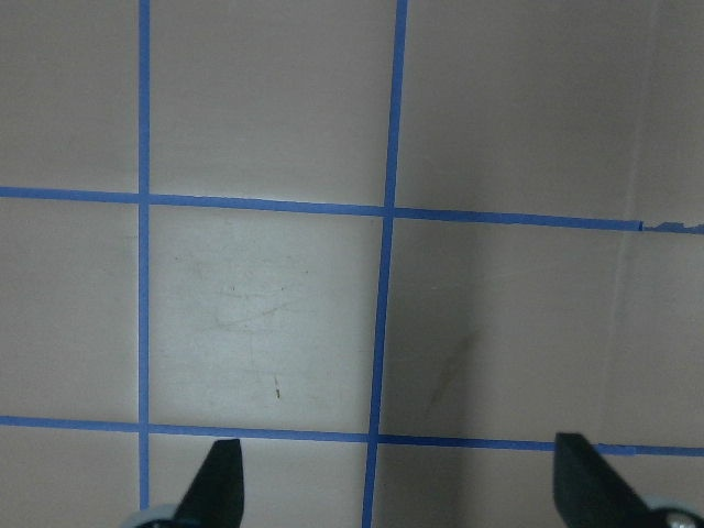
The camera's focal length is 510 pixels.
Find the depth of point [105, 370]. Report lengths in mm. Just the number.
520
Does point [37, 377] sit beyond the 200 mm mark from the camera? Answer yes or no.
yes
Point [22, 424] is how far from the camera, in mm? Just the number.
527
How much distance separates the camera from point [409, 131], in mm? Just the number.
491
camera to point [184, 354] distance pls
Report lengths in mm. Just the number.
520
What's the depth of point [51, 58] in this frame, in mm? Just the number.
475
